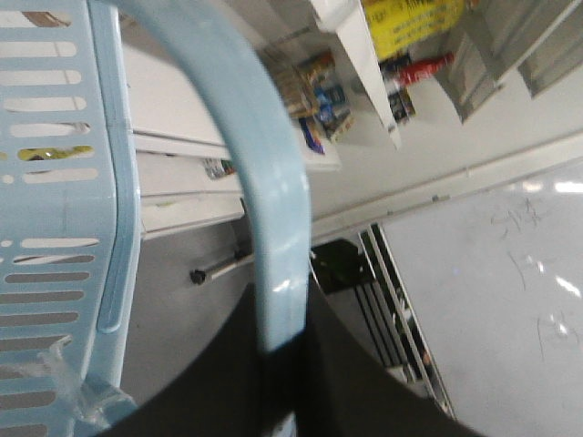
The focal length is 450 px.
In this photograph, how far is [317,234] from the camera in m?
2.37

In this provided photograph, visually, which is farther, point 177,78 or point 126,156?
point 177,78

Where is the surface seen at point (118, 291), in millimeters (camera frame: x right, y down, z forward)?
(-98, 56, 274)

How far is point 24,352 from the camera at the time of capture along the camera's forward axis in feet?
0.76

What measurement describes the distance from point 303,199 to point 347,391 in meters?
0.04

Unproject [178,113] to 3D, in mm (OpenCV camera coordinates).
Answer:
(-159, -136, 704)

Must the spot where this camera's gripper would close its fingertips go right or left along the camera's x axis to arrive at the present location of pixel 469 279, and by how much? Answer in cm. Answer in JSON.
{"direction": "right", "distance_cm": 77.9}

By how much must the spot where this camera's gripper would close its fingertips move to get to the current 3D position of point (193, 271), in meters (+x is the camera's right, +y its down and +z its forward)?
(-0.367, 0.273, 1.783)

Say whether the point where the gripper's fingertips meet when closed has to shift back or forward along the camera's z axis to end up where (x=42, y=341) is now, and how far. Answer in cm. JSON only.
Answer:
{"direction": "forward", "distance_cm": 11.4}

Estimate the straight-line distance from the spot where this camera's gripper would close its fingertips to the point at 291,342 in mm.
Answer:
28

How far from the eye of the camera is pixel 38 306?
0.824ft

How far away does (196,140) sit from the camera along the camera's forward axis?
73.4 centimetres

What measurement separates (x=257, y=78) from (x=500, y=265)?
6.465 ft

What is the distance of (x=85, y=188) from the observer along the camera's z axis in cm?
29.9

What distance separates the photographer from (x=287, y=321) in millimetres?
90

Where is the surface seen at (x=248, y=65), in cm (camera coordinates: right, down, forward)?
(-0.6, -2.5, 8.2)

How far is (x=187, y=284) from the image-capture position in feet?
6.00

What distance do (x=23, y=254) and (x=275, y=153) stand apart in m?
0.26

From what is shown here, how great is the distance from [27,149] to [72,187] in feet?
0.11

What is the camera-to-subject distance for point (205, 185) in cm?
135.2

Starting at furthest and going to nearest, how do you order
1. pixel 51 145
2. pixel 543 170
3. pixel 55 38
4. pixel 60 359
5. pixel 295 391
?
pixel 543 170 → pixel 51 145 → pixel 55 38 → pixel 60 359 → pixel 295 391

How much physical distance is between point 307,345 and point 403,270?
193.9 cm

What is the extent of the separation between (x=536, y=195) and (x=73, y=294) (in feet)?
6.12

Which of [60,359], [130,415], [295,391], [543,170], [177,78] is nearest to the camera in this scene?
[130,415]

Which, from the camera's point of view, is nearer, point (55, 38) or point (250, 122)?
point (250, 122)

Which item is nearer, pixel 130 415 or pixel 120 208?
pixel 130 415

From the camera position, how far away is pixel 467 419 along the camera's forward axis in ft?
6.26
